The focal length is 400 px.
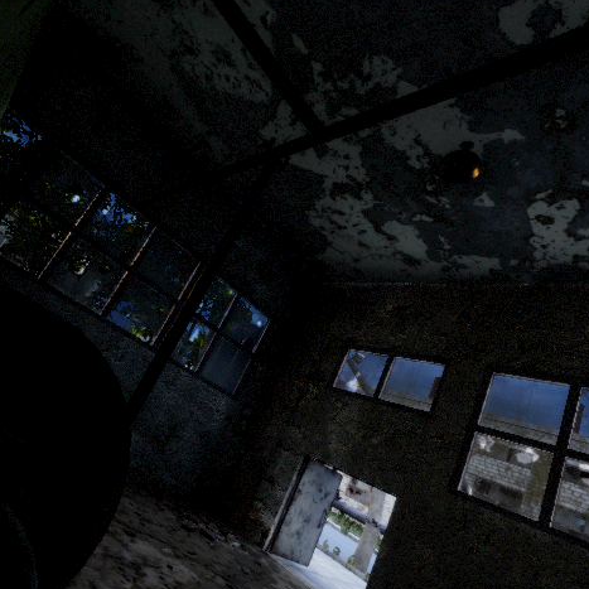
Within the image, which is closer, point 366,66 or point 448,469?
point 366,66

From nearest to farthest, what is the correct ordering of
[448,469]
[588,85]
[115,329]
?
[588,85]
[448,469]
[115,329]

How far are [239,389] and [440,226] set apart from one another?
5.98m

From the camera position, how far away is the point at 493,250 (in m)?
8.02

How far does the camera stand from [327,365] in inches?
407

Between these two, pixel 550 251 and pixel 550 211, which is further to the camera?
pixel 550 251

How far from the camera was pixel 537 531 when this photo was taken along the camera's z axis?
6147 mm

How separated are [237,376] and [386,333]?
424 centimetres

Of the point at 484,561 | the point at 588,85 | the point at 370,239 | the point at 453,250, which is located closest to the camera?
the point at 588,85

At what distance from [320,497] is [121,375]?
5.41 metres

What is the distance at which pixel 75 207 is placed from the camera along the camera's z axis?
440 inches

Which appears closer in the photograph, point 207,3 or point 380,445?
point 207,3

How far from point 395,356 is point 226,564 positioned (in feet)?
17.8

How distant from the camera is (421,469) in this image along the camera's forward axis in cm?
756

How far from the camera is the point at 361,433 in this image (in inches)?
342

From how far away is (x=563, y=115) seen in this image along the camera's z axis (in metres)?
5.39

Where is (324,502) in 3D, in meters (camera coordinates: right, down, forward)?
(0.69, 4.93, 9.46)

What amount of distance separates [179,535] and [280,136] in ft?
23.7

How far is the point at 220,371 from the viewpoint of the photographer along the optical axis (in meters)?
11.9

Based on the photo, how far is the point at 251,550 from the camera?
25.8 feet

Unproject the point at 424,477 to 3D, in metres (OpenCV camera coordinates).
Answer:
(2.32, 3.32, 7.46)

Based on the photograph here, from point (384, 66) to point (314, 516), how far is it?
29.5ft

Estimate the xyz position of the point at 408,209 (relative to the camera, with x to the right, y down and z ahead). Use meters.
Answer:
(2.10, -1.58, 7.98)
